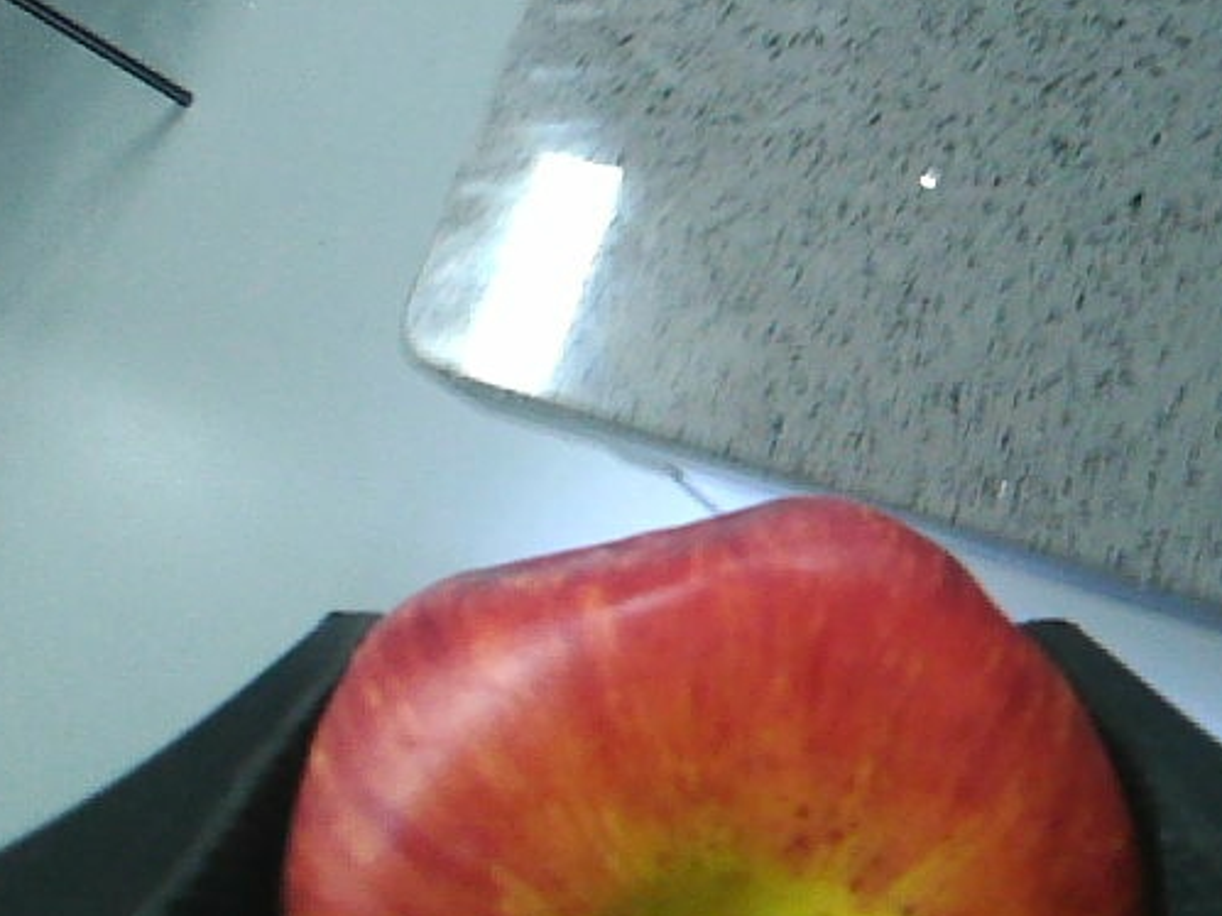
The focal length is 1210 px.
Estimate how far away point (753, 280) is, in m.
0.26
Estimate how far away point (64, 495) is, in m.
1.30
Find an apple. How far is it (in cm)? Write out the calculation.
Position in the image: (735, 770)
Endpoints: (307, 762), (1110, 762)
Size in pixels = 1110 − 307 = 803 px
Physical size ≈ 5.8 cm
Distance = focal length × physical size ÷ size in pixels = 1210 × 5.8 ÷ 803 = 8.7 cm
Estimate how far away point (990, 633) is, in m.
0.09
